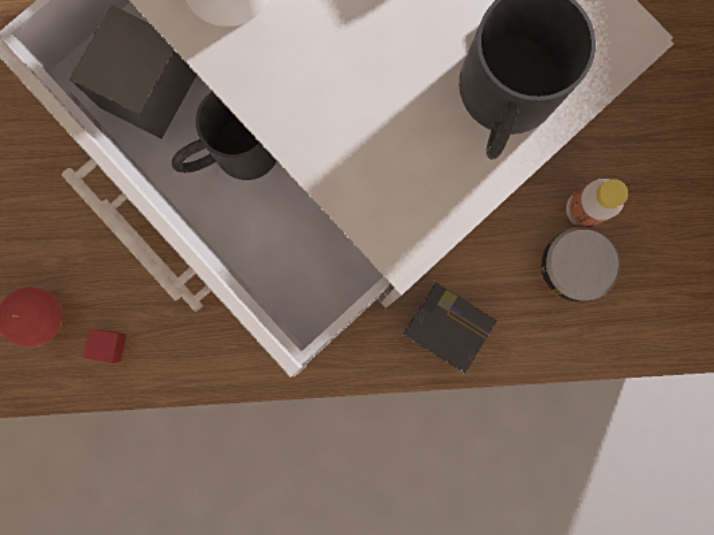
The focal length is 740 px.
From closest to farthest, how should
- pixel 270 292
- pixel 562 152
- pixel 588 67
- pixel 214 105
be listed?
pixel 588 67
pixel 214 105
pixel 270 292
pixel 562 152

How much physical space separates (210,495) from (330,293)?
3.055 feet

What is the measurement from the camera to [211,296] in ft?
2.850

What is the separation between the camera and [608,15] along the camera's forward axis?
641 millimetres

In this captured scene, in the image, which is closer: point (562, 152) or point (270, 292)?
point (270, 292)

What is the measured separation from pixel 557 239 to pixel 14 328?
0.608 meters

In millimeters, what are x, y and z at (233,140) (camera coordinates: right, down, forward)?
(-124, -127, 745)

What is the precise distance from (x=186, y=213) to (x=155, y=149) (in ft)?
0.235

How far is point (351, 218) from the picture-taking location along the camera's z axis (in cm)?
62.1

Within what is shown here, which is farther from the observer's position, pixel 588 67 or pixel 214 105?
pixel 214 105

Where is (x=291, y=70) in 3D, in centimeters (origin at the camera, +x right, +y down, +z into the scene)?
(-5.6, -16.7, 63.3)

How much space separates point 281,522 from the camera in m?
1.507

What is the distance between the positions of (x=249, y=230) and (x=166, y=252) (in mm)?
177

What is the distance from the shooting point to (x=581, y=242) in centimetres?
84.5

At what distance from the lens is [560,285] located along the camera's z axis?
84.0 cm

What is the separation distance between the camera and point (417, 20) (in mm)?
639

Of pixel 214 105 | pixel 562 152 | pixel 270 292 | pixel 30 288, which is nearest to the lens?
pixel 214 105

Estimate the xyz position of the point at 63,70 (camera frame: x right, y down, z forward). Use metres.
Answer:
(-0.296, -0.199, 0.754)

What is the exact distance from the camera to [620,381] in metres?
1.544

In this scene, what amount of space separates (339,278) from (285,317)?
6.6 centimetres

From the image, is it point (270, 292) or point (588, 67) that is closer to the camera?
point (588, 67)

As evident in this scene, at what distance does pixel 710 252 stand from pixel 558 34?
0.420m

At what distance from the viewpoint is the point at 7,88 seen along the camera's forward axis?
88.9 cm
